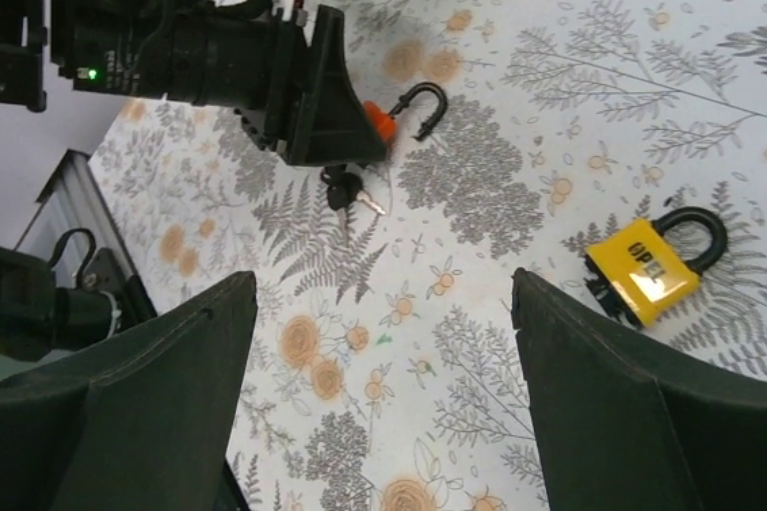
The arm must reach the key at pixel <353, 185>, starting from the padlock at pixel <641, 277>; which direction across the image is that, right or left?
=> Left
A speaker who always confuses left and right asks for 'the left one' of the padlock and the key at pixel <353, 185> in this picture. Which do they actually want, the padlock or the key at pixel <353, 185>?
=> The padlock
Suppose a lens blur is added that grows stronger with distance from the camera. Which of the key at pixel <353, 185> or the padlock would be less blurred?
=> The padlock
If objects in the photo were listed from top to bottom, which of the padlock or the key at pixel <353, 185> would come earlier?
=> The key
